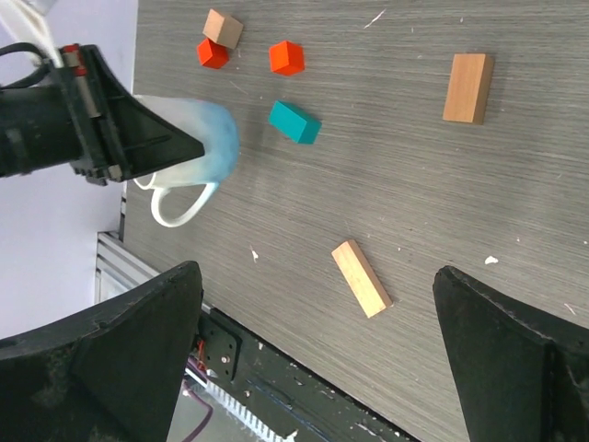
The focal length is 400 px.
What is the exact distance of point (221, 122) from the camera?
0.399m

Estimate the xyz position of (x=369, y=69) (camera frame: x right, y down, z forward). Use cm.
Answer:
(7.1, -14.3, 37.2)

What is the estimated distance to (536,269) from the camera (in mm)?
291

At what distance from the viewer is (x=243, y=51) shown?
0.482 meters

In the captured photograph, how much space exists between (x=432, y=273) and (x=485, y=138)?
0.406ft

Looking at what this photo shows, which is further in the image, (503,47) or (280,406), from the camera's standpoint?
(280,406)

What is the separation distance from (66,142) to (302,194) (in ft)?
0.740

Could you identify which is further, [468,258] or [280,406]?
[280,406]

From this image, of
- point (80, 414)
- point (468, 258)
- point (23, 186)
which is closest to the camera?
point (80, 414)

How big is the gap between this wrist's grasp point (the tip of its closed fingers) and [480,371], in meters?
0.066

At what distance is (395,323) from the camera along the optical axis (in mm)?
376

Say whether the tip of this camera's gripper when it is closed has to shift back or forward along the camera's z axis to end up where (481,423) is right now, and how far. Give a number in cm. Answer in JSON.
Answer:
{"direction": "back", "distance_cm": 4.8}

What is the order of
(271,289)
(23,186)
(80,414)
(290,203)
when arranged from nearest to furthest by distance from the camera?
(80,414) < (290,203) < (271,289) < (23,186)

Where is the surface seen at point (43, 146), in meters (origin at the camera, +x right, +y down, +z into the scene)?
(-0.172, -0.051, 0.286)

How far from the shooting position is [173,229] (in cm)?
61.4

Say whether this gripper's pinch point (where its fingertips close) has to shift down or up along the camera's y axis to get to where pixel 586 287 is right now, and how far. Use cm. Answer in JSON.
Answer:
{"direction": "down", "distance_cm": 2.8}

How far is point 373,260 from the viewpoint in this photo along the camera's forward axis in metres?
0.386

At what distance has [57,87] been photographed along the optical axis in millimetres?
288

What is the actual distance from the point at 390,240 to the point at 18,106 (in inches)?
11.99

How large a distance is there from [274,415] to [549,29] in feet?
1.606

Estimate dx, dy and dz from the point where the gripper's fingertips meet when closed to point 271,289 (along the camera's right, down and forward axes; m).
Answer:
(-0.035, 0.063, 0.335)

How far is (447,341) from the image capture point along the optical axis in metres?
0.131

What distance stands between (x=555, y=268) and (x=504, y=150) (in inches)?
3.83

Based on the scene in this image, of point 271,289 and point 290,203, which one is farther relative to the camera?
point 271,289

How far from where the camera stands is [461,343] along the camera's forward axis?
11.6 centimetres

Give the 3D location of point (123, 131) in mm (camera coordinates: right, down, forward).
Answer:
(-132, -70, 321)

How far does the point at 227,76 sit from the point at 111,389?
470 millimetres
